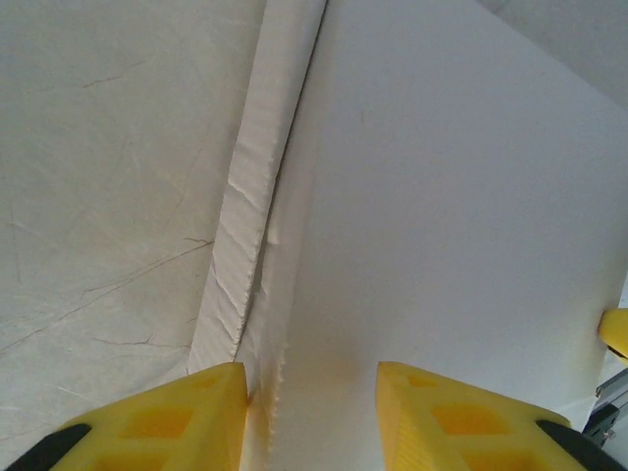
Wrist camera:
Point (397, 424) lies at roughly 0.074m from the camera.
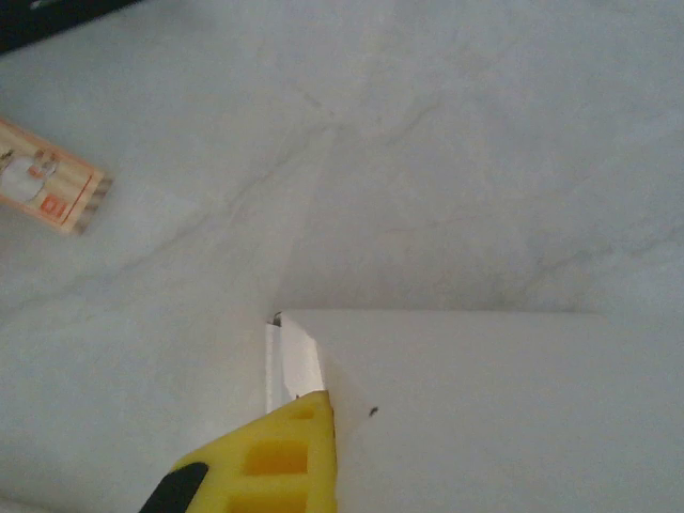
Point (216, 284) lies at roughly 0.194m from the camera.
